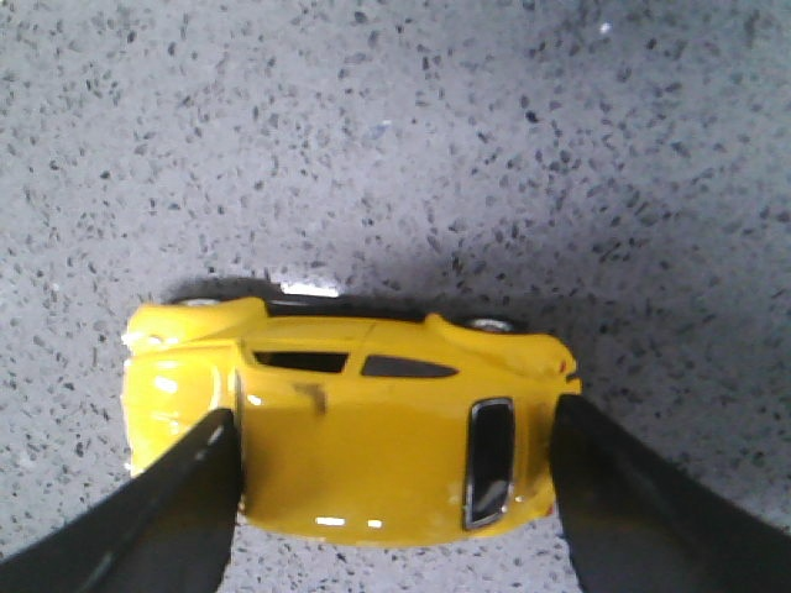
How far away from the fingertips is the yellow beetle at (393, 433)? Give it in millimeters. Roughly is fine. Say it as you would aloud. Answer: Eleven millimetres.
